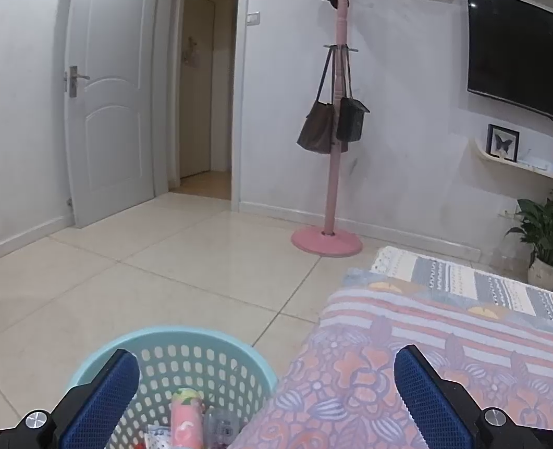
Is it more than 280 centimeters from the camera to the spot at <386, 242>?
no
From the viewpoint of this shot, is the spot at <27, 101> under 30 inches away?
no
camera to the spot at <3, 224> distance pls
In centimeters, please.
approximately 131.7 centimeters
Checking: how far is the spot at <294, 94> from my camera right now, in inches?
approximately 68.9 inches
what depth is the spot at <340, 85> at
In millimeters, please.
approximately 1403 millimeters
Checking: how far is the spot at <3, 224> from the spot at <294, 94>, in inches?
approximately 71.6 inches
